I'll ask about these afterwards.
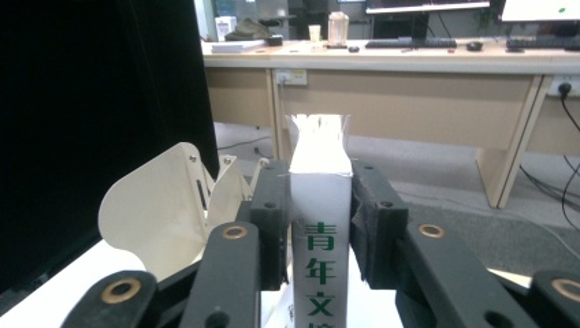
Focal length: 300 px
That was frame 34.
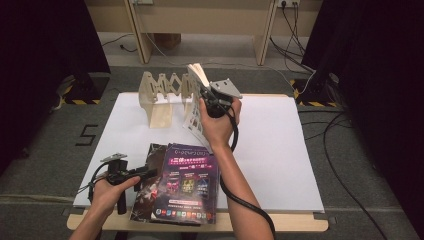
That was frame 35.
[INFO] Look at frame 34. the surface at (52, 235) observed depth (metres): 1.2
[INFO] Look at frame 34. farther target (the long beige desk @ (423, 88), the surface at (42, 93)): long beige desk @ (423, 88)
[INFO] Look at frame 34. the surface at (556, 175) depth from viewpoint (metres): 1.7
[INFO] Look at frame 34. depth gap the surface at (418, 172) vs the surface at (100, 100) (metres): 0.6
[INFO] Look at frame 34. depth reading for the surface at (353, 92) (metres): 1.5
